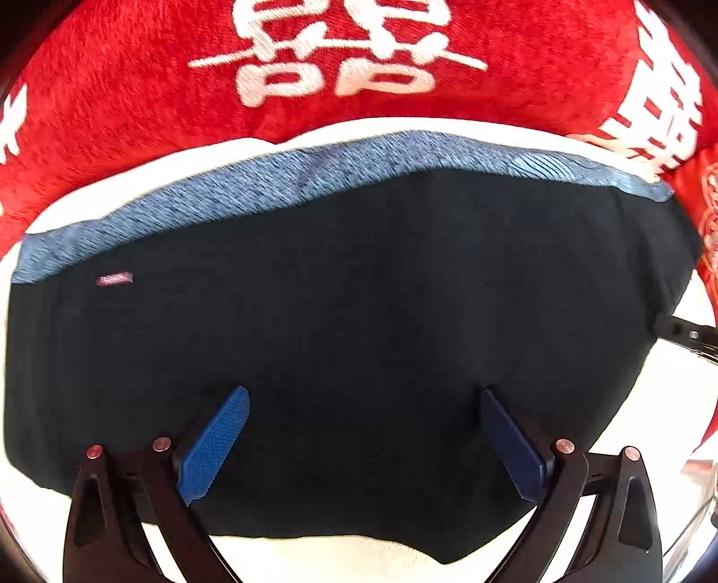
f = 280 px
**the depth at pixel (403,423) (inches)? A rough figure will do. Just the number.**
5

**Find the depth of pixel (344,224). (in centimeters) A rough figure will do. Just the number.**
14

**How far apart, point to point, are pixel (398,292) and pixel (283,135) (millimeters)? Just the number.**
173

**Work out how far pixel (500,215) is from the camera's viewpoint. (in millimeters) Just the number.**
141

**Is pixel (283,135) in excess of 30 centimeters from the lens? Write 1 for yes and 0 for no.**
0

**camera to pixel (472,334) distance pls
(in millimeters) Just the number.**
124

